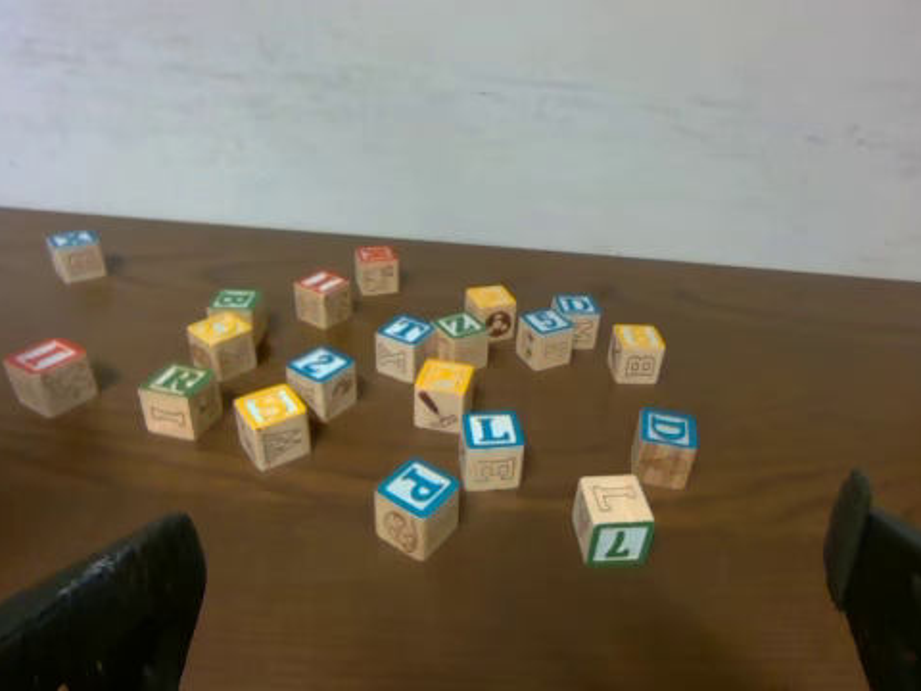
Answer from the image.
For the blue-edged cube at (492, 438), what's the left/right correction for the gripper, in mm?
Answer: 11mm left.
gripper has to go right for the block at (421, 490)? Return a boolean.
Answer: False
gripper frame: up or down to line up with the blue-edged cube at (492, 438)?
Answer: Down.
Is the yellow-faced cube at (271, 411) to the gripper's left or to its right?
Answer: Left.
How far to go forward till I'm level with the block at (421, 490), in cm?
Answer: About 16.0cm.
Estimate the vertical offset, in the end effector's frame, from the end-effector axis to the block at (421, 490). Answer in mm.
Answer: 109mm down.
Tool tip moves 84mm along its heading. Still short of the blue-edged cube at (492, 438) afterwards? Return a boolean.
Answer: True
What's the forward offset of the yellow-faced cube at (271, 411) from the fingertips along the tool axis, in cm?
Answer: About 21.2cm.
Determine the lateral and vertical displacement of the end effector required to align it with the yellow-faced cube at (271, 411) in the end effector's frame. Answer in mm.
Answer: 128mm left, 99mm down.
